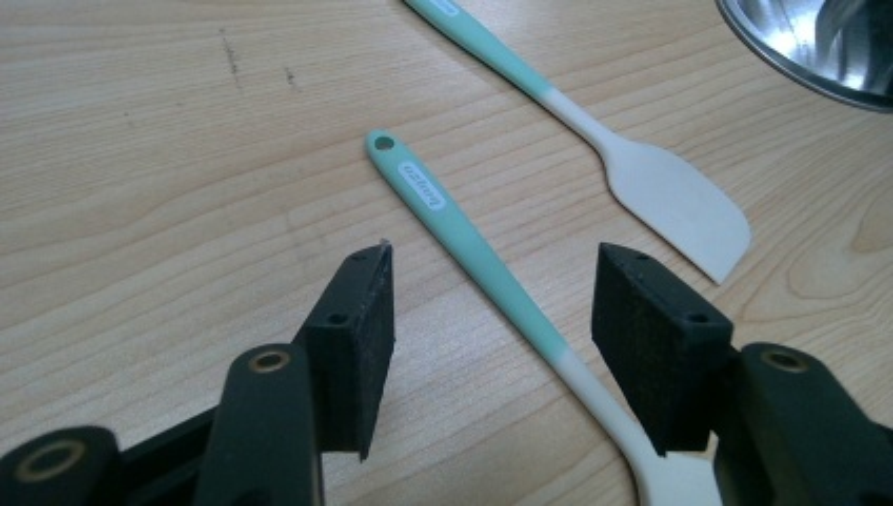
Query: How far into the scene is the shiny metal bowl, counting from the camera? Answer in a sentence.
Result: Its depth is about 24.6cm.
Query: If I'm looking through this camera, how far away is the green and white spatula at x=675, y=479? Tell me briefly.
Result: Around 13.5cm.
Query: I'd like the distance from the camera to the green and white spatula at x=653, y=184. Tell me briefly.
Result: 19.0cm, roughly.
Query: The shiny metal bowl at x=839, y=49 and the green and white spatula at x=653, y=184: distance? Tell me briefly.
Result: Roughly 16.1cm.
